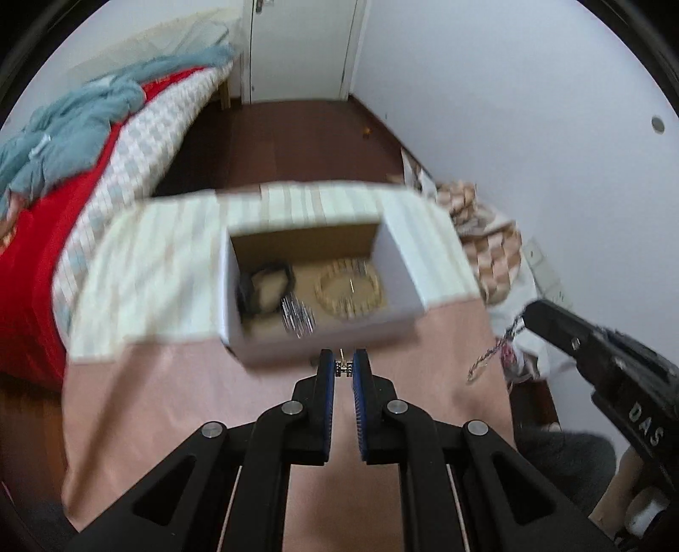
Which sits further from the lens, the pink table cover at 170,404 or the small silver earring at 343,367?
the pink table cover
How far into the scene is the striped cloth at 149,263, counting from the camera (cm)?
~27.8 cm
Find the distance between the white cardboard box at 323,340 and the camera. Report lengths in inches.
~8.9 in
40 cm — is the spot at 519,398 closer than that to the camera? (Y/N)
N
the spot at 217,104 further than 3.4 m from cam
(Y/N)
N
